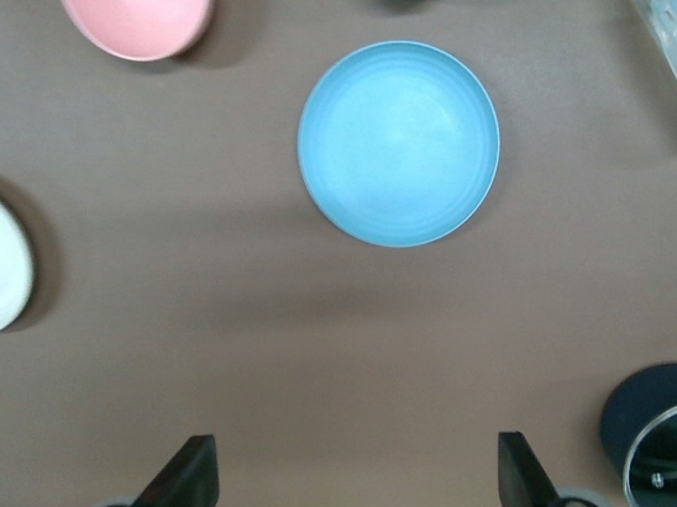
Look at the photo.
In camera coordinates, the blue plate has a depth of 48.7cm.
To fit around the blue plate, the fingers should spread 20.3cm.
